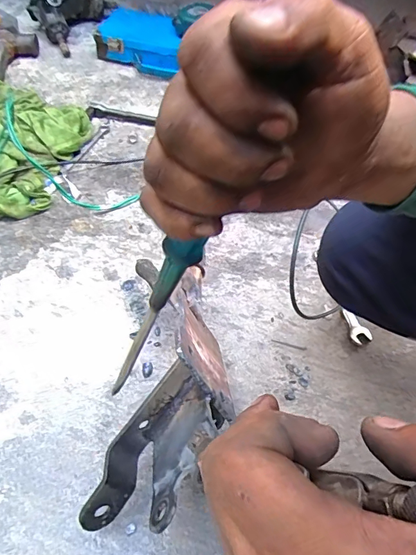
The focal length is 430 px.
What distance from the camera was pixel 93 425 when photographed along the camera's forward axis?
1.556 ft

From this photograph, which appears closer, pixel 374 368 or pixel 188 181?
pixel 188 181

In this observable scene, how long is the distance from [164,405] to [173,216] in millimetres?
252

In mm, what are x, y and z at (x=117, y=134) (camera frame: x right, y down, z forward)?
(-170, -269, 828)

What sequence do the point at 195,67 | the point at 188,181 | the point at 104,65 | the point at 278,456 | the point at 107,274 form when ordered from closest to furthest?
1. the point at 278,456
2. the point at 195,67
3. the point at 188,181
4. the point at 107,274
5. the point at 104,65

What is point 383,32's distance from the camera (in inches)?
39.09

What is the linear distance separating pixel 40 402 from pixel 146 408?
175mm

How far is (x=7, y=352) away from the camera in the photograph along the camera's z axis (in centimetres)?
53.0

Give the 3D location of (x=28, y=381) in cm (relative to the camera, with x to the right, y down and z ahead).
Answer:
(-21.3, 12.3, 50.5)

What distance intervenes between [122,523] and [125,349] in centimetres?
19.6

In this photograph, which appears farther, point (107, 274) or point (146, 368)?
point (107, 274)

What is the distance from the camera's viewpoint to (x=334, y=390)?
51.5 centimetres

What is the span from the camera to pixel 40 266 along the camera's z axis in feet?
2.03

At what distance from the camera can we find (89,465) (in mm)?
448

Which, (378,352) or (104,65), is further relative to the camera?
(104,65)

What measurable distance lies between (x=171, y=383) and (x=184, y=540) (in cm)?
15.9

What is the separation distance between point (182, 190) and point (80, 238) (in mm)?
511

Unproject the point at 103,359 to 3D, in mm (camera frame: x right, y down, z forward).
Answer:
(-128, 101, 525)

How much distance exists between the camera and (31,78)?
3.037 feet

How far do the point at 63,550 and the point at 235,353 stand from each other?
0.905 feet

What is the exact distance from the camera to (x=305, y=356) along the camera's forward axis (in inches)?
21.37

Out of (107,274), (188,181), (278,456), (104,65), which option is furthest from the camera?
(104,65)

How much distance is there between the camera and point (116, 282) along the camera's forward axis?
606mm
